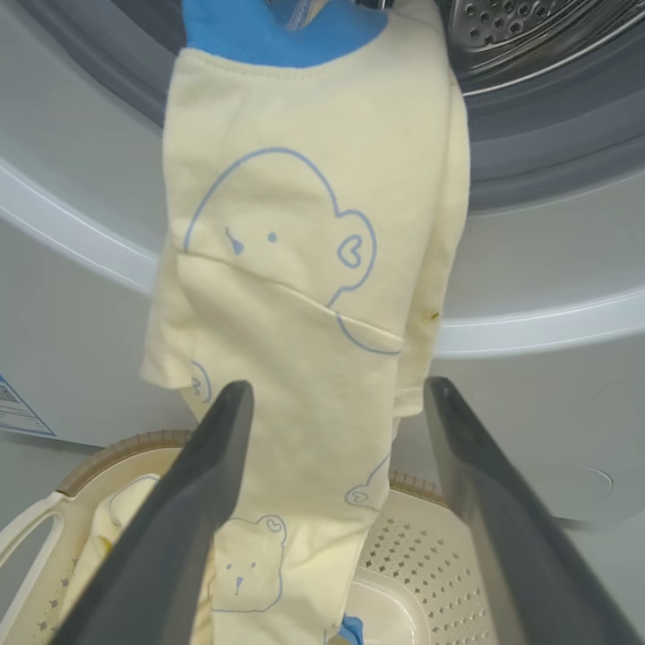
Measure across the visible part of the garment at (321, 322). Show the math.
Actual span ≈ 10.7 cm
Opposite edges: (153, 306), (435, 333)
Apparent span = √((435 − 153)² + (333 − 306)²) = 283 px
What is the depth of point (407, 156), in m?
0.134
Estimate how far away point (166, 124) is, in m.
0.135
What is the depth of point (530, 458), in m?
0.254
